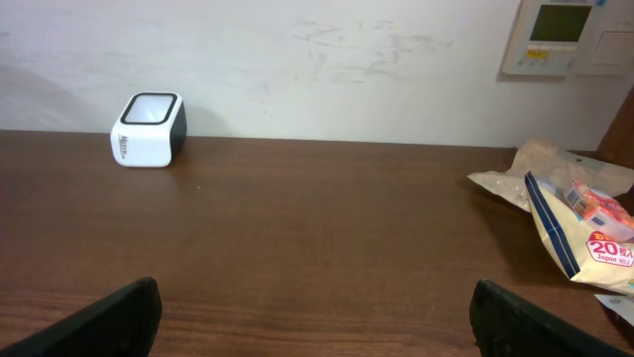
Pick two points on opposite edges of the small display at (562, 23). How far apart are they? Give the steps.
Real size ≈ 7.7 cm
Endpoints: (535, 22), (585, 24)
Size in the image = sqrt((585 - 535)^2 + (24 - 22)^2) = 50 px
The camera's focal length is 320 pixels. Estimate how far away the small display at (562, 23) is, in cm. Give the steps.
Depth = focal length * real size / size in the image = 320 * 7.7 / 50 = 49.3 cm
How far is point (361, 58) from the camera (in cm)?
56.3
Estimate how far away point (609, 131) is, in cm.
58.6
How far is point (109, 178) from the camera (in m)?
0.48
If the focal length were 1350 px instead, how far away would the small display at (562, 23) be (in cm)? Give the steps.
Depth = focal length * real size / size in the image = 1350 * 7.7 / 50 = 207.9 cm
